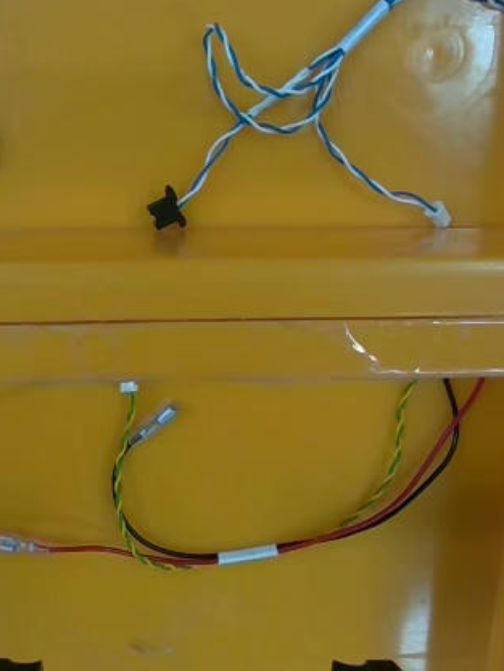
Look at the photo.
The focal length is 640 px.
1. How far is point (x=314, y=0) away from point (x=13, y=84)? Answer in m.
Looks like 0.099 m.
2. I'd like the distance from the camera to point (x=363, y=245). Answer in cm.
Point (x=363, y=245) sits about 19.3 cm away.
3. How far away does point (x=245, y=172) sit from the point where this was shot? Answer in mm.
Point (x=245, y=172) sits about 216 mm away.
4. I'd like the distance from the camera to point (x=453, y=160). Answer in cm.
The camera is 22.4 cm from point (x=453, y=160).
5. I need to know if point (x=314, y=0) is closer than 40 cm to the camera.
yes
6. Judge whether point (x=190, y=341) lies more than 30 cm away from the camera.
no
